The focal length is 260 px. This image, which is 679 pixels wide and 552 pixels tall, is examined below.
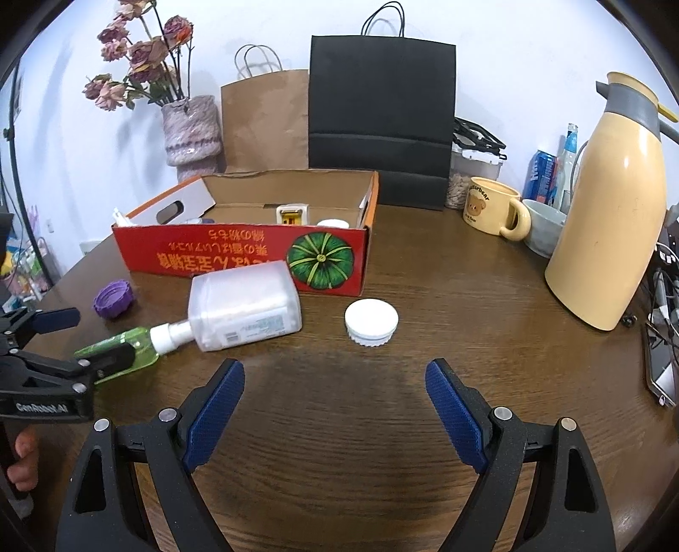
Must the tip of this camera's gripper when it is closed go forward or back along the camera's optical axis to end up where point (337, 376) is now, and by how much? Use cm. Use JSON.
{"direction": "forward", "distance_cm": 4.4}

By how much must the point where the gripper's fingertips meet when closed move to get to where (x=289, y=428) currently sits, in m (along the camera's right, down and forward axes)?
(-0.029, 0.049, 0.012)

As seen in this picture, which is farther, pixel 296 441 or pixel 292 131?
pixel 292 131

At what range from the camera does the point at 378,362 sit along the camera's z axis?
0.600 ft

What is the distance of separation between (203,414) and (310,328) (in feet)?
0.460

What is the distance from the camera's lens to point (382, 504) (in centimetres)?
10.3

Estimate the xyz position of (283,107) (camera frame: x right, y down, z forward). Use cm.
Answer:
(-10.0, -34.5, 40.5)

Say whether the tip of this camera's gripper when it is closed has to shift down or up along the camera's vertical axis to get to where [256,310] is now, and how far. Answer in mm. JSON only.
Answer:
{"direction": "up", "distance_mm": 21}

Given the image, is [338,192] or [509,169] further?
[509,169]

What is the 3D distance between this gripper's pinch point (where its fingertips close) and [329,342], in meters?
0.070

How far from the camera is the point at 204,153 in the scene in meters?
0.435

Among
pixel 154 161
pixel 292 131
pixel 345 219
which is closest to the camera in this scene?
pixel 345 219

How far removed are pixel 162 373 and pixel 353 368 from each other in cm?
15.0

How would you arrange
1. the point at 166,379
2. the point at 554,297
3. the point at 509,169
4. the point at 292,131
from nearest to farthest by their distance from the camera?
the point at 166,379, the point at 554,297, the point at 292,131, the point at 509,169

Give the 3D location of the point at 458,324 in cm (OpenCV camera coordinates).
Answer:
(10.9, 3.2, 21.2)

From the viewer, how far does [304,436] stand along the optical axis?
138 mm

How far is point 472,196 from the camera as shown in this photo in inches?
14.50

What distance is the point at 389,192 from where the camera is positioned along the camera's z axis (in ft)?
1.427

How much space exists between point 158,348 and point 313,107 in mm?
420

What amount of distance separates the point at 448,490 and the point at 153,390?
0.690 feet

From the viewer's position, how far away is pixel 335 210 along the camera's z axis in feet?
1.345

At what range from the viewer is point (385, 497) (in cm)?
10.6

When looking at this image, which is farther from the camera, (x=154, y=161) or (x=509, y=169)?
(x=154, y=161)

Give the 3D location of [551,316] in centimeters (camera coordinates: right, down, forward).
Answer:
(24.0, 3.2, 21.5)

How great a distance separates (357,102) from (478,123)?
0.919 ft

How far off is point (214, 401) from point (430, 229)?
14.47 inches

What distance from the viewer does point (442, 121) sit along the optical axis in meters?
0.343
